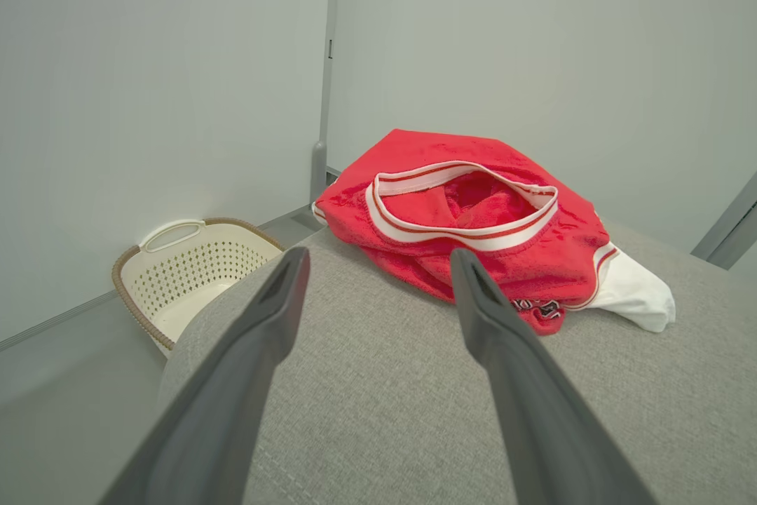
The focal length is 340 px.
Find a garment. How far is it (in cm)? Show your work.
Pixel: (439, 191)
Endpoints: (353, 164), (673, 317)
Span in pixels = sqrt((673 - 353)^2 + (317 - 164)^2) = 355 px
Actual span ≈ 30.6 cm
Depth = focal length * actual span / span in pixels = 340 * 30.6 / 355 = 29.3 cm
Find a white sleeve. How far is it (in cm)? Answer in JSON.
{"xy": [632, 293], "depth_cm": 27.2}
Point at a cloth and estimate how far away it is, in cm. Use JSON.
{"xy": [380, 435], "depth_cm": 20.0}
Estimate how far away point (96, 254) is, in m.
0.51
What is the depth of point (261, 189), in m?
0.73
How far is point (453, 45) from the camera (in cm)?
75.3
